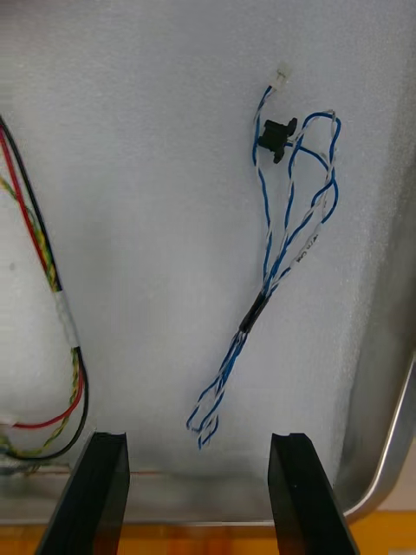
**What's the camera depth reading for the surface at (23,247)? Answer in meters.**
0.131

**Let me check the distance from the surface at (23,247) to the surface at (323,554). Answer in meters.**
0.131

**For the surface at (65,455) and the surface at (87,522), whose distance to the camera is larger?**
surface at (65,455)

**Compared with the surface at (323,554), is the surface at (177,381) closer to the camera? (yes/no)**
no

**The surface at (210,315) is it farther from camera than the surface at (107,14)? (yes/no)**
yes

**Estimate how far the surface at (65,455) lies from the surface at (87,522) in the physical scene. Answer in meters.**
0.107

